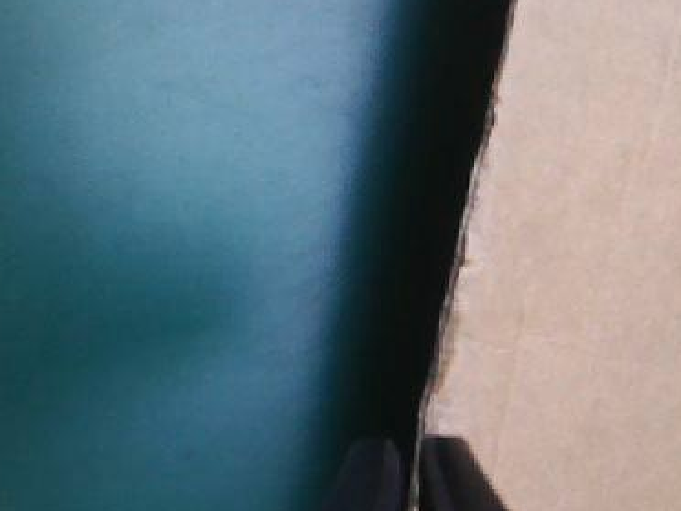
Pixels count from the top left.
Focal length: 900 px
Q1. Distance between the point at (101, 323) and the point at (15, 248) please
Answer in centimeters.
A1. 2

Q2. Give me the range from the camera to the point at (90, 310). Answer in centimeters.
A2. 16

Q3. What's the length of the vector from the point at (196, 352) to the point at (0, 402)? Answer in centimeters.
A3. 3

Q4. depth of the point at (101, 323)
Answer in centimeters.
A4. 16

Q5. If I'm looking through this camera, how far away is the point at (383, 244)? Answer in centimeters.
A5. 18

Q6. I need the actual distance from the point at (90, 310) to the point at (383, 244), not the on-screen one. Answer in centimeters.
A6. 6

Q7. What's the z-distance of the point at (0, 402) from the camera? Answer in centimeters.
A7. 16

